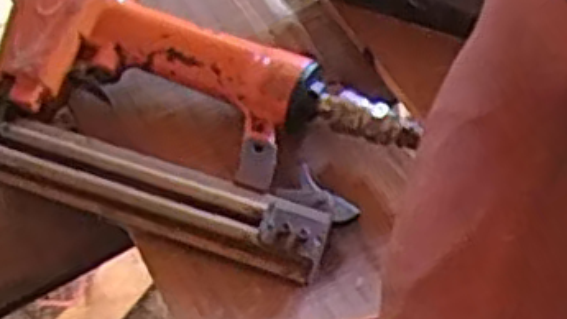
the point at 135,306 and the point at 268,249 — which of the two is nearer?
the point at 268,249

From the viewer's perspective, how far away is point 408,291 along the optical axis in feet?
1.008

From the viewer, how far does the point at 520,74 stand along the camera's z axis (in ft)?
0.911

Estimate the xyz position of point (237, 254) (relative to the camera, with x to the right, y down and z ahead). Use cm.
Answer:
(-2.5, 5.0, 52.7)

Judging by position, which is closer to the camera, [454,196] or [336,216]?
[454,196]

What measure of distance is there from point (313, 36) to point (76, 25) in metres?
0.156

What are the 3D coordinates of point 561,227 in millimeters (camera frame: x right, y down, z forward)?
(82, 20, 289)

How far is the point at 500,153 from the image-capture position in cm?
28.6

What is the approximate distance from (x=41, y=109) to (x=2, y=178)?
0.048 m

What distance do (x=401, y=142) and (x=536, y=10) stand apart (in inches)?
11.40

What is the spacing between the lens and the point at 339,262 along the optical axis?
536mm

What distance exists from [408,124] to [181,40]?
0.475ft

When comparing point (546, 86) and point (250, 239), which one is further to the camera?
point (250, 239)

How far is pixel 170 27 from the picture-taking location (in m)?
0.593

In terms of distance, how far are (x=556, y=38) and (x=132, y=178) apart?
32.8cm

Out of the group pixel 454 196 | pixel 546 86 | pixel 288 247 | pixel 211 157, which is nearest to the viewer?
pixel 546 86

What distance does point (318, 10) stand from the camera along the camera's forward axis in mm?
667

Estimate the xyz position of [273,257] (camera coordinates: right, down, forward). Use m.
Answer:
(-0.005, 0.052, 0.523)

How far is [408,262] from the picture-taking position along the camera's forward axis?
0.309 meters

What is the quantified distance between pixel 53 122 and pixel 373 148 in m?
0.192

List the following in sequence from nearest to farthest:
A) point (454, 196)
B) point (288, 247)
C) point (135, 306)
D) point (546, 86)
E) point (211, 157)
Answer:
point (546, 86), point (454, 196), point (288, 247), point (211, 157), point (135, 306)

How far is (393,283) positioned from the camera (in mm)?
315

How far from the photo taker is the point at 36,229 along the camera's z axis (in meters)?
0.585
